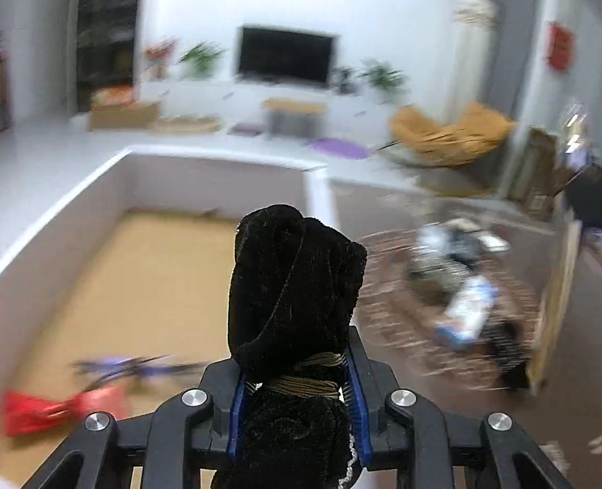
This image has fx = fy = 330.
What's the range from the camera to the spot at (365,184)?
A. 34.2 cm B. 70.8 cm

B

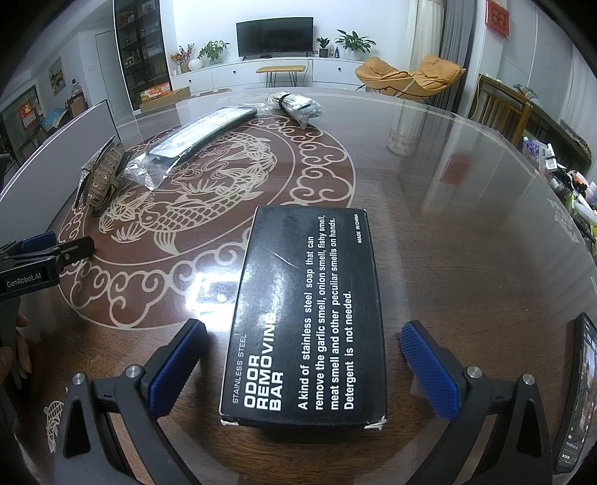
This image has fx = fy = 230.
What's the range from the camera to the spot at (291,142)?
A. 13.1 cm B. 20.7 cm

B

